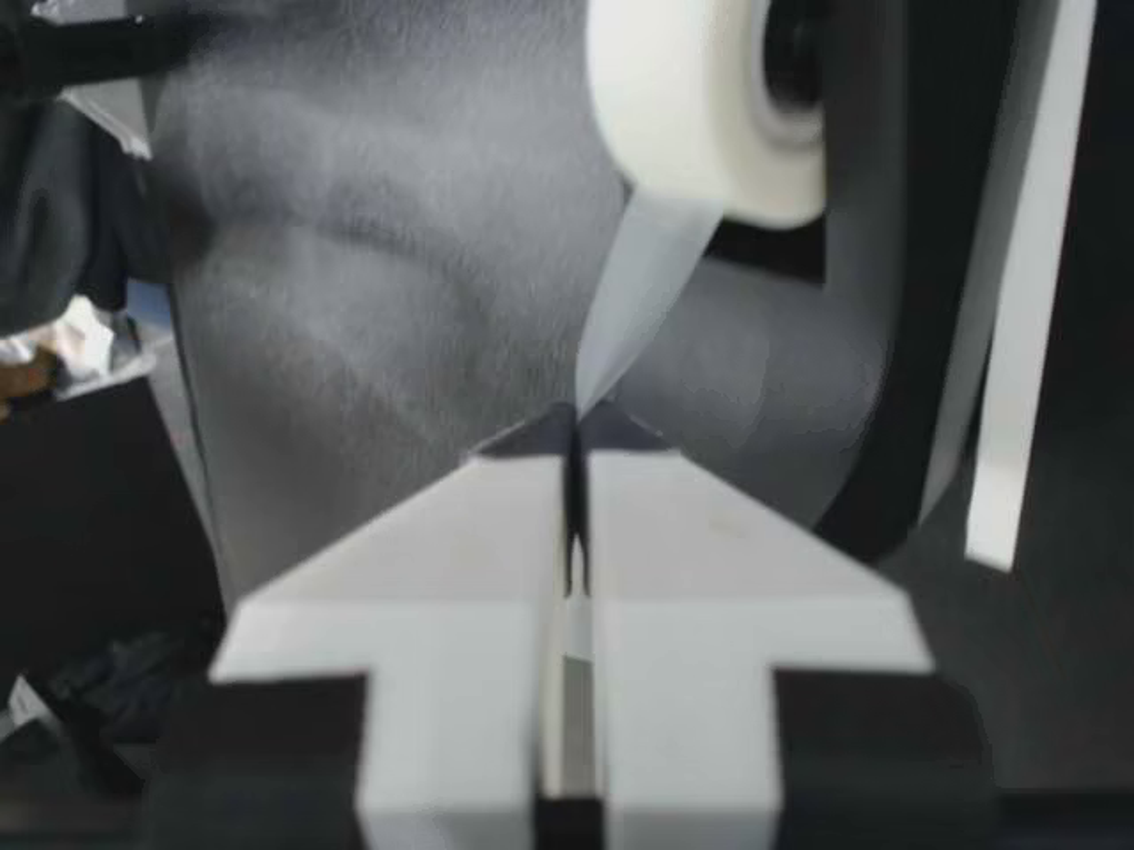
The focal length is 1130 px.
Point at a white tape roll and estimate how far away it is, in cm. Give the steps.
Position in the image: (695, 128)
Edge pixels: (596, 114), (817, 114)
Apparent size = 817 - 596 = 221 px
Actual size: about 3.0 cm
Depth = focal length * actual size / apparent size = 1130 * 3.0 / 221 = 15.3 cm
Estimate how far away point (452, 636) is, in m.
0.065
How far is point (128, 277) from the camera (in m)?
0.827
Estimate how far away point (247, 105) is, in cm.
33.4
